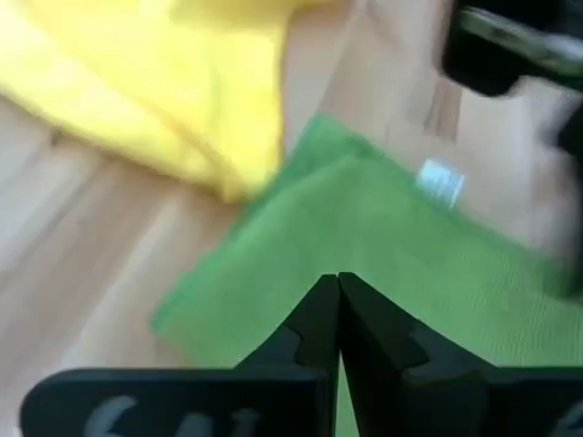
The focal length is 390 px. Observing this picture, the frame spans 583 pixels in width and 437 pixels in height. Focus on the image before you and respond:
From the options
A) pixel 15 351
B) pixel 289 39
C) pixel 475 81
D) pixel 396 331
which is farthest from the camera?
pixel 289 39

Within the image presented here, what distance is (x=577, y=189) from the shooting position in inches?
5.08

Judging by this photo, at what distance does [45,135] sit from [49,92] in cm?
2.0

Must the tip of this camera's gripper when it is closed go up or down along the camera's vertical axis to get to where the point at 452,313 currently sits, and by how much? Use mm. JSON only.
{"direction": "down", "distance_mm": 24}

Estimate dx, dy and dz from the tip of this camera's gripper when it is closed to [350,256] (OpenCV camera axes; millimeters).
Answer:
(16, -2, 76)

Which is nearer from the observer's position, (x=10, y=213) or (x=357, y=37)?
(x=10, y=213)

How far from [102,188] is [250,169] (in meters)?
0.067

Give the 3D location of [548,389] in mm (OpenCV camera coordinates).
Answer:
(23, 15, 34)

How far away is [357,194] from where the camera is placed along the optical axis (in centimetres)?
20.4

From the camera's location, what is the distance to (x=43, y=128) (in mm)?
185

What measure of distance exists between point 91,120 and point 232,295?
10.3cm

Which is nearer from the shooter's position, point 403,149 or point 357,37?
point 403,149

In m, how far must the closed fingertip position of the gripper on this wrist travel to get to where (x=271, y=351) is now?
0.049

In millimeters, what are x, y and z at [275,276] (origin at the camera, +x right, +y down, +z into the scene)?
(-7, 25, 171)

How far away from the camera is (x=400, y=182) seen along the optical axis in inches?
8.51

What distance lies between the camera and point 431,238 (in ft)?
0.661

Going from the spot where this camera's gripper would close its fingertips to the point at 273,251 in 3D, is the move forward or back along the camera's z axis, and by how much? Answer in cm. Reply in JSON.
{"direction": "forward", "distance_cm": 6.7}

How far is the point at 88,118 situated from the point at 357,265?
0.142m

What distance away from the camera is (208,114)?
206 mm

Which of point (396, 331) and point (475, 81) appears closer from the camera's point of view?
point (396, 331)

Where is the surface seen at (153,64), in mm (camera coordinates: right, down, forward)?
(-76, -85, 218)

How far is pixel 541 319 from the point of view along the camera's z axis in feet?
0.625

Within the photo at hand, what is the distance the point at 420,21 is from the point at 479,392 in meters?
0.338

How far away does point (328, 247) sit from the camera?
185 mm

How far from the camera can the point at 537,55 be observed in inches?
6.02

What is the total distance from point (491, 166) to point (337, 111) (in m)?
0.102

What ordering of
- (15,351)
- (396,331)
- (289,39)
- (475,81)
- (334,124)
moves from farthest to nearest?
1. (289,39)
2. (334,124)
3. (475,81)
4. (15,351)
5. (396,331)
